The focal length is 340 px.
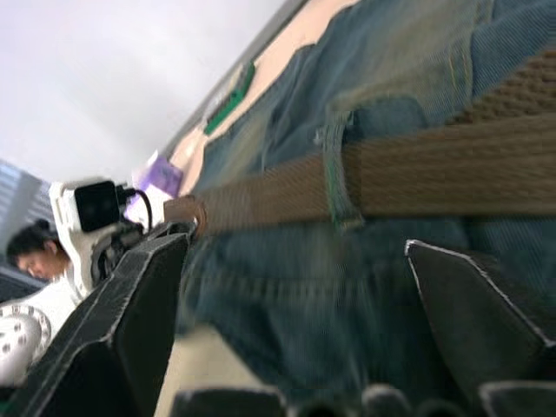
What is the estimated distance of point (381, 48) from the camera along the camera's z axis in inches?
10.12

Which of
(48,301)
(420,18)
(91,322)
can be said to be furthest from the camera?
(48,301)

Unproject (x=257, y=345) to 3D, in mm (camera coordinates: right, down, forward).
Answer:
(-10, 68, 167)

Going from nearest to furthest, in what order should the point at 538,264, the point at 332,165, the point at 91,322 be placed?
the point at 91,322
the point at 538,264
the point at 332,165

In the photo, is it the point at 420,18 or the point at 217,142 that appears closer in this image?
the point at 420,18

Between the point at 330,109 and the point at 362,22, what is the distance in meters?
0.11

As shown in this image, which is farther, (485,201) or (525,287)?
(485,201)

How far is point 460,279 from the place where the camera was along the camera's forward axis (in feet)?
0.26

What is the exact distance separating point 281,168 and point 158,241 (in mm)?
120

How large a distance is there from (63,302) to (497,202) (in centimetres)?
33.5

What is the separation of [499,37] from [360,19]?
18.4 cm

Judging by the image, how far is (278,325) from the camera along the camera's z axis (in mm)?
163

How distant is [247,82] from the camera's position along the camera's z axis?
2.145 ft

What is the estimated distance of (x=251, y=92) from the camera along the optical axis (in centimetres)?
61.3

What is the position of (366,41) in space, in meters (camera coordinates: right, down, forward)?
(0.075, -0.140, 0.286)

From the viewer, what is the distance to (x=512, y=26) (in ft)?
0.52

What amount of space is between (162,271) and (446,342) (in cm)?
7.2

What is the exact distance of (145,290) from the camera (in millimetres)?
70

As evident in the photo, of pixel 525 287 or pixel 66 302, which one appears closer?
pixel 525 287

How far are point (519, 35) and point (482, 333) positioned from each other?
0.15 metres

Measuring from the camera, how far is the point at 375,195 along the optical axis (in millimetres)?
144

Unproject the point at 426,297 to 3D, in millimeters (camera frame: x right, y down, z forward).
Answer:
(42, 25, 95)

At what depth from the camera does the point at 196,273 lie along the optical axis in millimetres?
243
